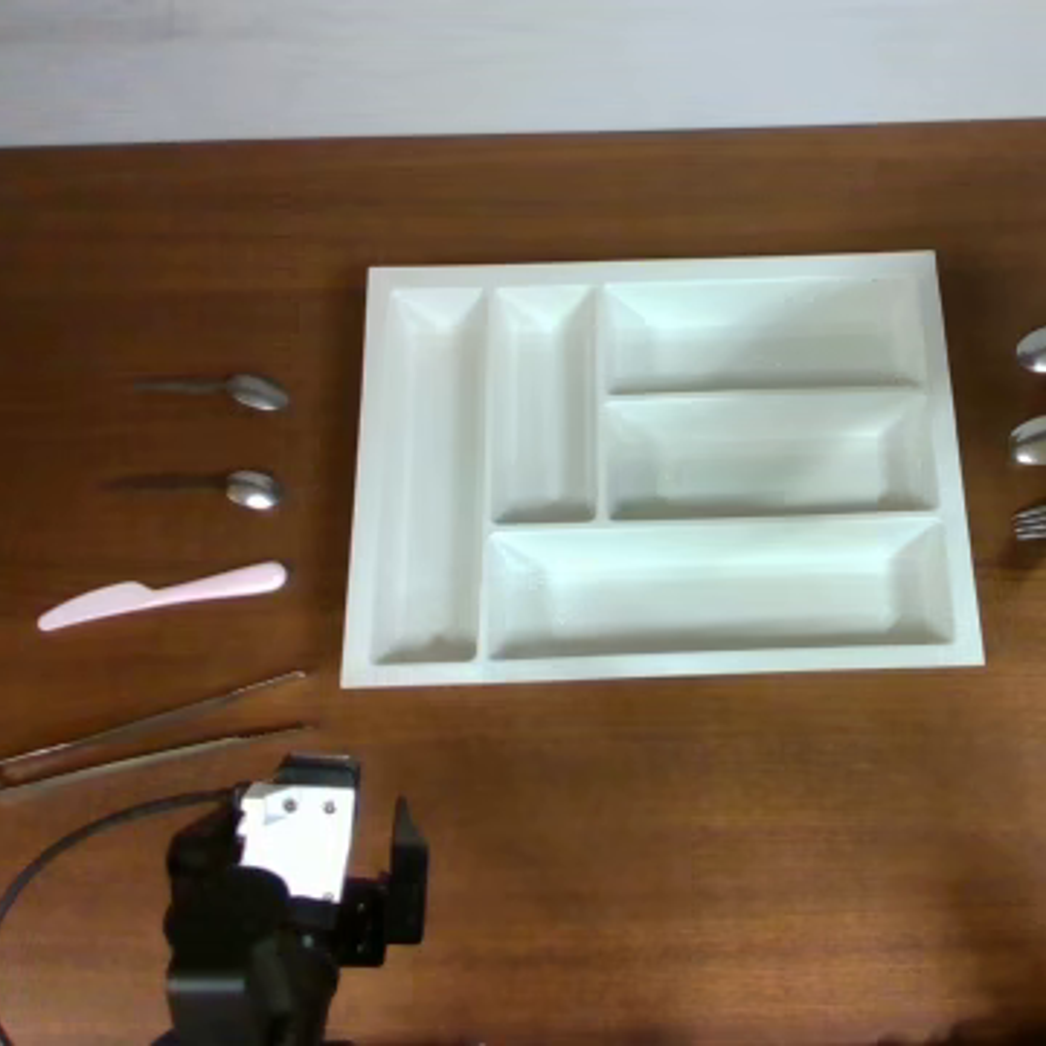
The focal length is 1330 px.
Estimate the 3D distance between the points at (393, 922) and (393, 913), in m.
0.007
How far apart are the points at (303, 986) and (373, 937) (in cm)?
10.8
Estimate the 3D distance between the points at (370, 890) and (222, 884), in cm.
11.4
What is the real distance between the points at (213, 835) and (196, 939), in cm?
15.9
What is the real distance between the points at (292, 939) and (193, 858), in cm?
14.1
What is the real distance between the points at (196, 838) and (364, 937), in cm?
10.8
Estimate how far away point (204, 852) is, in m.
0.73
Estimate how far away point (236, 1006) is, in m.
0.59
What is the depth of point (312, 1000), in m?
0.67
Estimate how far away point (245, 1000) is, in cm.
58.6
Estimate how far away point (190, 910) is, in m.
0.61
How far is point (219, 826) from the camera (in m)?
0.76
